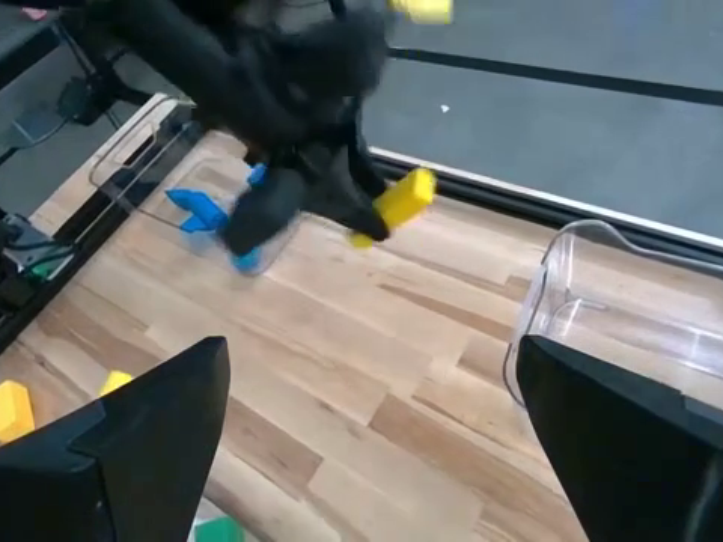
Pixel (604,167) has a depth from the camera of 1.66 m.
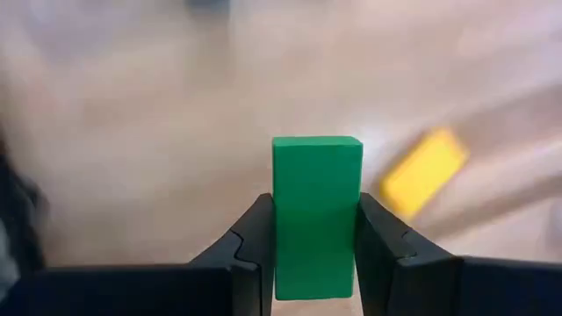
Pixel (302,293) has a depth from the camera of 0.10 m.
